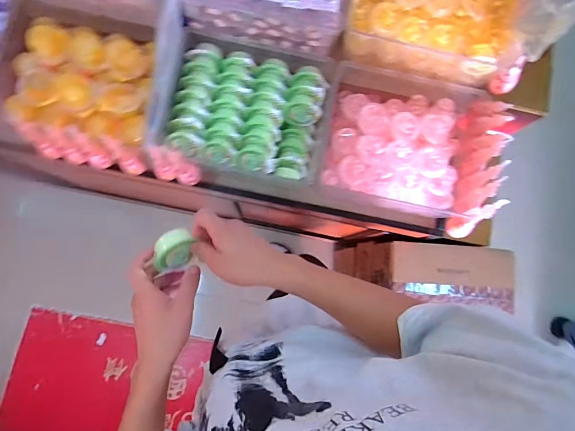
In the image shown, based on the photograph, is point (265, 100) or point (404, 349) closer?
point (404, 349)

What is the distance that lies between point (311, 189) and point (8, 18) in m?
0.656

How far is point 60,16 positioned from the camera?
761 mm

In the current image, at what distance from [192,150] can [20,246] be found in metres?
1.362

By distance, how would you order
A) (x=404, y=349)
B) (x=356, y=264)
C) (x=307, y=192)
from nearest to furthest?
(x=404, y=349) → (x=307, y=192) → (x=356, y=264)

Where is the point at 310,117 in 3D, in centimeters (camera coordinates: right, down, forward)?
(4.6, -19.4, 73.0)

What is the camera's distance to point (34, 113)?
2.170 ft

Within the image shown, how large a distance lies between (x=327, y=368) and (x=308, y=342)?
0.226 ft

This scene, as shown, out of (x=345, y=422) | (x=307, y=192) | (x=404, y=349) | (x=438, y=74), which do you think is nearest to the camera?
(x=345, y=422)

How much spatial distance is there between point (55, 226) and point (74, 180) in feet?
1.858

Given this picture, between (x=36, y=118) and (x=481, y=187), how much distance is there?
0.822m

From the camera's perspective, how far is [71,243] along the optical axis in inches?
66.72

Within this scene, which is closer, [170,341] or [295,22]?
[170,341]

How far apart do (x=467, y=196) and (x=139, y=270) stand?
607 mm

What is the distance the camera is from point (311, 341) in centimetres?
44.5

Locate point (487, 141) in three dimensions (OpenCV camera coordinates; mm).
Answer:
(364, -134, 672)

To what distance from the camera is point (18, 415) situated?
1.313 meters

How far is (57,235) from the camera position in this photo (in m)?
1.664

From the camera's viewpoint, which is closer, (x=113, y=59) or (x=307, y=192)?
(x=113, y=59)

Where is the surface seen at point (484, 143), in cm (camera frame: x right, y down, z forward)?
(36.3, -13.2, 68.2)

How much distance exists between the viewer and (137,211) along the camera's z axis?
1.744 m

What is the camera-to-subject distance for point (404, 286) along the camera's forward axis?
0.877 m

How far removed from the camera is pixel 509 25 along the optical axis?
641 mm
